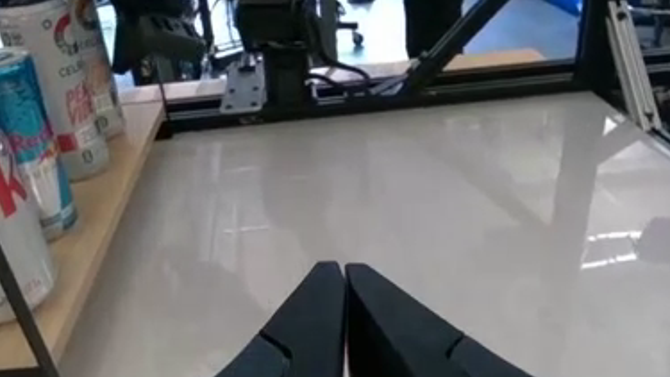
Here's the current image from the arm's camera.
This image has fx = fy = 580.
Is the point at x=2, y=13 or is the point at x=140, y=197 the farther one from the camera?
Answer: point at x=140, y=197
Is the point at x=594, y=49 or is the point at x=222, y=292 the farther one from the camera?
Answer: point at x=594, y=49
Is the point at x=651, y=8 or is the point at x=179, y=133 the farther one from the camera?
Answer: point at x=651, y=8
Give me the range from the camera to the point at x=631, y=190. Use cm. Round it. Digits only.
Answer: 53
